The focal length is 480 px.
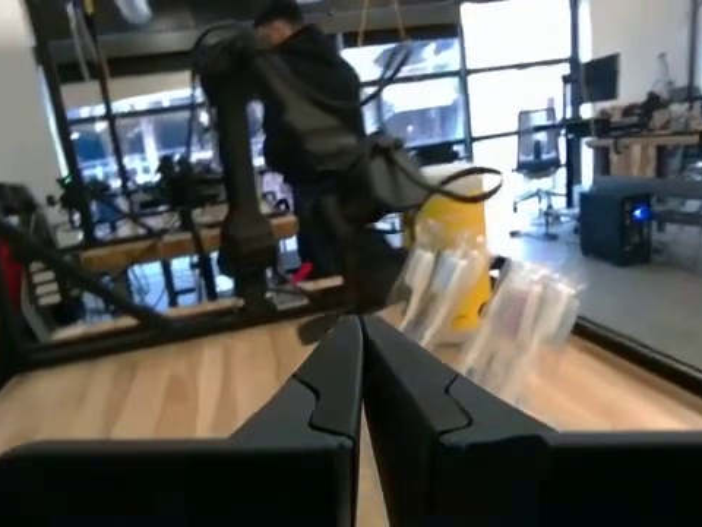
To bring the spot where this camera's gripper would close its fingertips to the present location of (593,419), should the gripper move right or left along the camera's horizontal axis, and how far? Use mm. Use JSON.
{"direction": "right", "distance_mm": 204}

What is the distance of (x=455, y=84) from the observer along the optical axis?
15.498 feet

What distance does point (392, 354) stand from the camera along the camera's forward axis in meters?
0.084

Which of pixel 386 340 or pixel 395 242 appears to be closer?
pixel 386 340

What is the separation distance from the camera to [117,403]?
53.8 centimetres

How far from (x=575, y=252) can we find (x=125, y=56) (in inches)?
145.68

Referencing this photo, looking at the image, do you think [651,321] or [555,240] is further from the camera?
[555,240]

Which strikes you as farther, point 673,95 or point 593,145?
point 593,145

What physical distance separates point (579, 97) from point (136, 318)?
4061 mm

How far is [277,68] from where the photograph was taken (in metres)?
0.528

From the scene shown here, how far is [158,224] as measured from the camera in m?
1.787

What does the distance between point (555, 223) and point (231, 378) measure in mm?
4095

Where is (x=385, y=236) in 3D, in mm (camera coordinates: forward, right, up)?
(471, 33, 27)

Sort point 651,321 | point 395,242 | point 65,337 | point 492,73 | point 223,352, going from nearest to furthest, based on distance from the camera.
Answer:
point 395,242 < point 223,352 < point 65,337 < point 651,321 < point 492,73

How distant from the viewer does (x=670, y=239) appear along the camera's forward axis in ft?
10.577

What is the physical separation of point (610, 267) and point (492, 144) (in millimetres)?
2142

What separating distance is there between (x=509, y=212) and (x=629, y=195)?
1667 mm

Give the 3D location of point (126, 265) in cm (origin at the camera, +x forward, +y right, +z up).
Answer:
(159.0, -77.2, -0.8)

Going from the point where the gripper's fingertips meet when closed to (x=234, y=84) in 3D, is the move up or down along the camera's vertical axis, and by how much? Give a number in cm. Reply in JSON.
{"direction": "up", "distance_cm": 25.2}

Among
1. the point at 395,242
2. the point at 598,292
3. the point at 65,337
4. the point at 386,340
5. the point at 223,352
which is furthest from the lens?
the point at 598,292

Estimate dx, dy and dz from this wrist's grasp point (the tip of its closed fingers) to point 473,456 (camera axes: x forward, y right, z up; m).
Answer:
(-0.060, 0.009, -0.002)

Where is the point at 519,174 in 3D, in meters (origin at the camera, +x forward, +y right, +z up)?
(4.817, 1.668, 0.879)

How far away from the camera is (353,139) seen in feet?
1.578

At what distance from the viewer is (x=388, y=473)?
81 mm

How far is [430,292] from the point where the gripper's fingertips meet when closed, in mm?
253

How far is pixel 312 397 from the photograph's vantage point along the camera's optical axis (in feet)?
0.222

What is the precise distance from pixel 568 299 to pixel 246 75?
499mm
